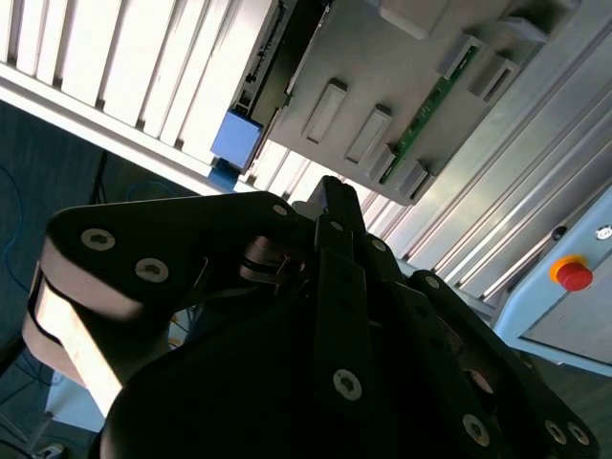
How far is the surface at [327, 57] away from the surface at [518, 15]?
a. 88 millimetres
b. 51 millimetres
c. 29 millimetres
d. 153 millimetres
-> d
Estimate how far from the lens the surface at [228, 14] is.
a. 314 millimetres
b. 159 millimetres
-> a
How far into the scene is the surface at [18, 237], counting from the camera?
a. 691 millimetres
b. 1498 millimetres
-> b
The surface at [327, 57] is how far from the camera?
a. 70 millimetres
b. 322 millimetres
c. 150 millimetres
d. 33 millimetres
-> b
Going by depth from the camera, is the surface at [64, 225] the nearer one relative to the surface at [76, 426]?
a. No
b. Yes
-> b
